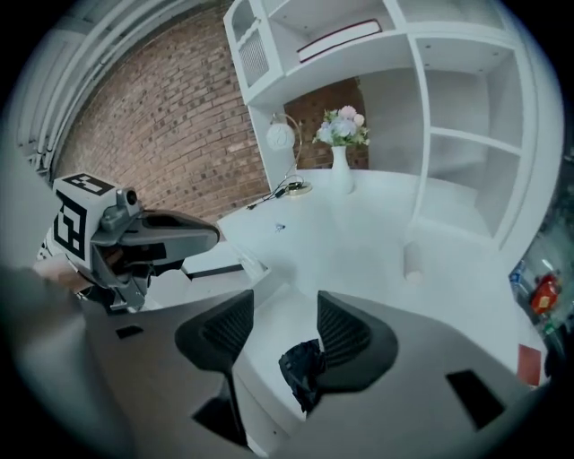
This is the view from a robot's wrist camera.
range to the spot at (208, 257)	1.25 m
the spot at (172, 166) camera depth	0.80 m
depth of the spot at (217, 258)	1.27 m
